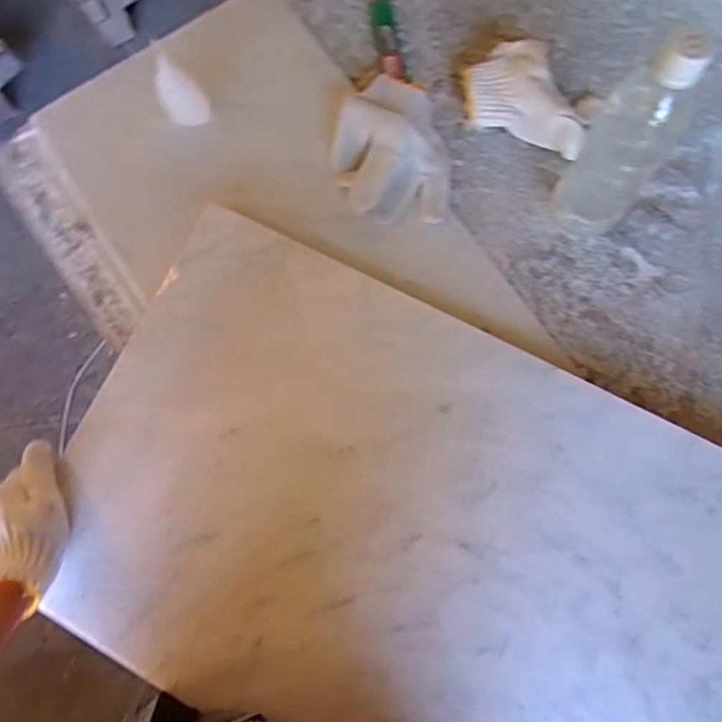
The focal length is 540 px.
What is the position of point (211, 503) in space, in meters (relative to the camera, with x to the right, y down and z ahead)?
(-0.133, 0.127, 0.478)

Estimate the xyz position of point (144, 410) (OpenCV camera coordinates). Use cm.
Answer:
(-20.1, 4.6, 49.8)

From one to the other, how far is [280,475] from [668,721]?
359 mm

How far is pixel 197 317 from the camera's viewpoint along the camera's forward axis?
502mm

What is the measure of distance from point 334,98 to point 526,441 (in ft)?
1.277

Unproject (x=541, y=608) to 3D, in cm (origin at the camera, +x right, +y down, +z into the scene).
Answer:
(14.6, 20.0, 43.4)

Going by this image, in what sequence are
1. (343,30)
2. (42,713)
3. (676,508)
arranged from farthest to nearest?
(42,713) → (343,30) → (676,508)

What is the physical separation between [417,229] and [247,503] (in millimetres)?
304

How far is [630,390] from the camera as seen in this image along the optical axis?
1.648 feet

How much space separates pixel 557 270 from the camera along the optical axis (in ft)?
1.741

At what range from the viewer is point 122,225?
1.826 ft

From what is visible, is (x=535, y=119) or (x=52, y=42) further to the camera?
(x=52, y=42)

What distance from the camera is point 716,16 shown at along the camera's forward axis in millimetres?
594

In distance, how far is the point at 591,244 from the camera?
1.750ft

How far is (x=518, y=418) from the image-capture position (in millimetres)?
463

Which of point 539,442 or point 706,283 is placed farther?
point 706,283

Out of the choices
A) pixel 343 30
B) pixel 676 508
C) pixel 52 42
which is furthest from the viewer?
pixel 52 42

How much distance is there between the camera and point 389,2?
596 mm

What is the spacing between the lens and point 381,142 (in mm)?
528

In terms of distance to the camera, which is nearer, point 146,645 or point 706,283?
point 146,645

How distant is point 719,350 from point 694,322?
0.034m

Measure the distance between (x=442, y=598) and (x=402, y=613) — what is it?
1.41 inches
